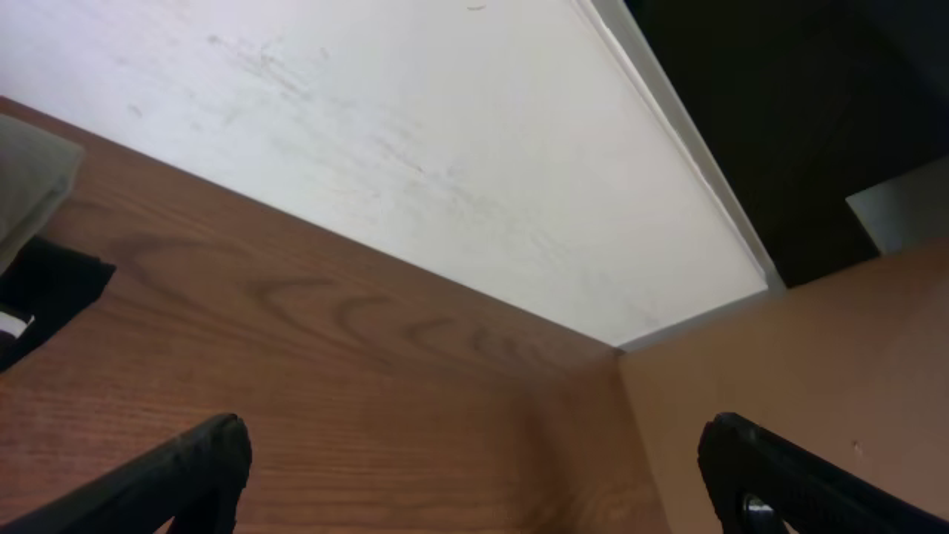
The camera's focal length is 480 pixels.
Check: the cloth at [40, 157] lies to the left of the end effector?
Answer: yes
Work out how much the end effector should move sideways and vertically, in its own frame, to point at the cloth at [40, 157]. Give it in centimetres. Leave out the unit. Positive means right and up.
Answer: (-19.8, 2.2)
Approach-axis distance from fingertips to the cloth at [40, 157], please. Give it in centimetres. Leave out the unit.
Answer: 14.4
